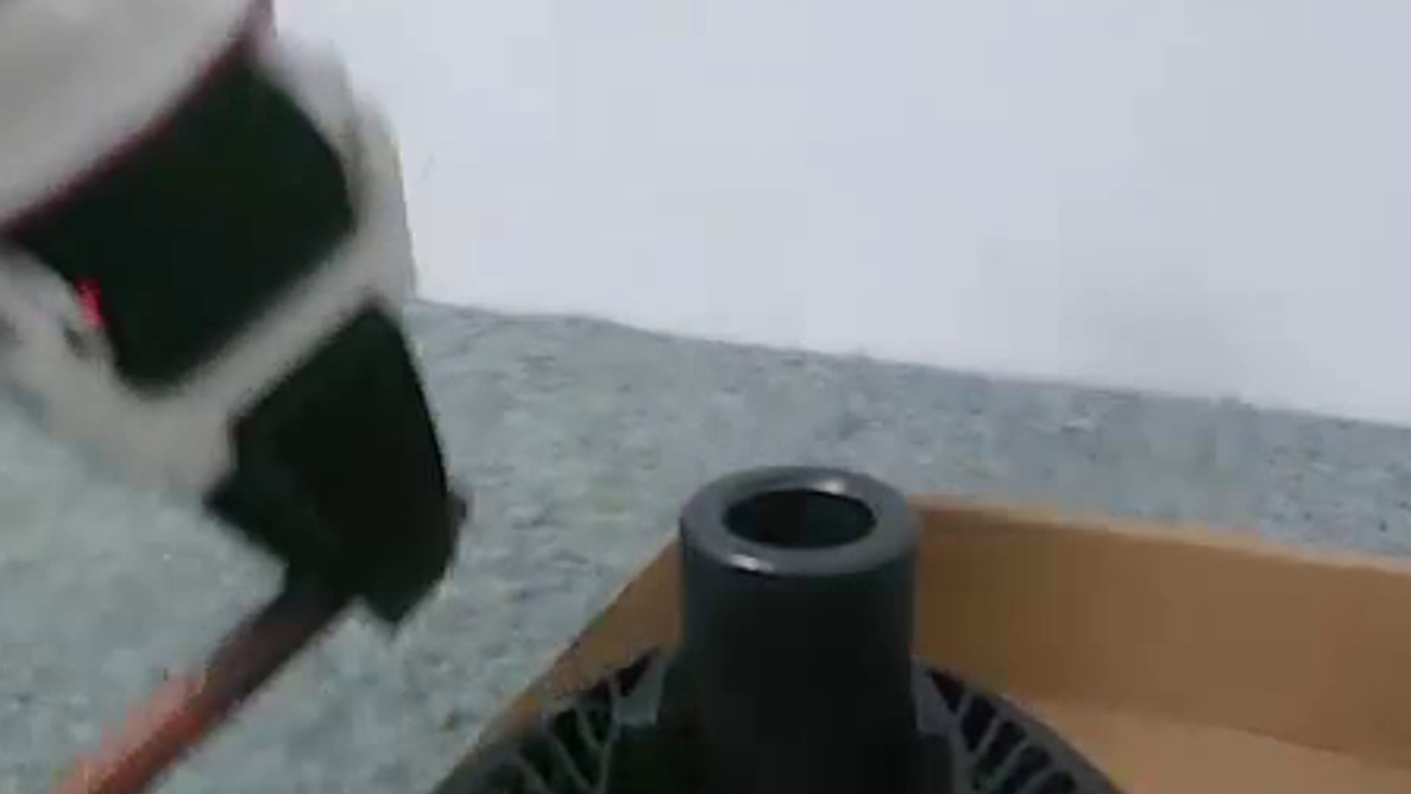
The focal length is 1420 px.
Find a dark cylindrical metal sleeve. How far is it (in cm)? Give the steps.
Pixel: (788, 682)
Edge pixels: (668, 706), (911, 711)
Size in pixels = sqrt((911 - 668)^2 + (711 - 706)^2) = 243 px
Real size: about 1.9 cm
Depth = focal length * real size / size in pixels = 1420 * 1.9 / 243 = 11.1 cm
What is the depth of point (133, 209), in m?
0.14
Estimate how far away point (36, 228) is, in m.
0.14
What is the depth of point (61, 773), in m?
0.28
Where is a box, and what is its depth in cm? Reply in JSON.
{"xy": [1355, 735], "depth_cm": 27.6}
